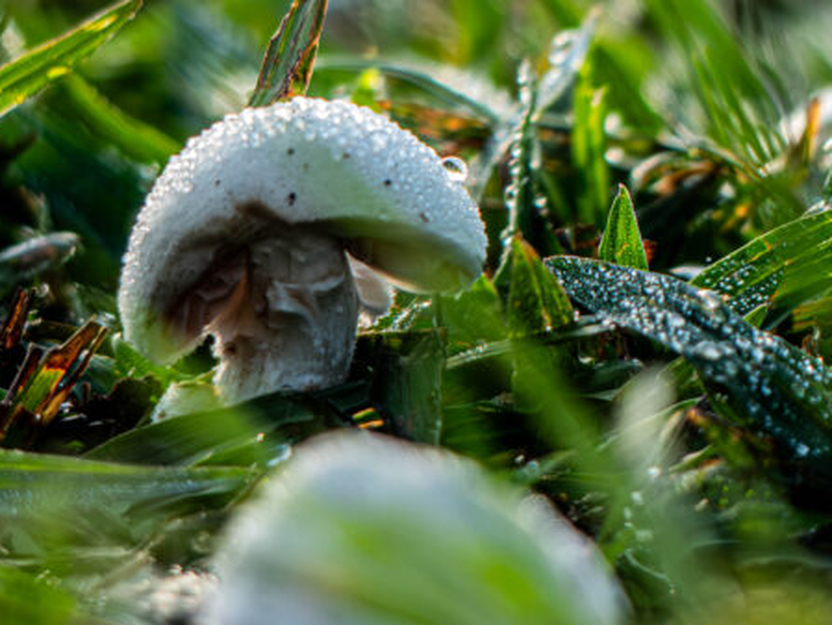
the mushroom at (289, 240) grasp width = 4 centimetres.
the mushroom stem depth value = 16 centimetres.
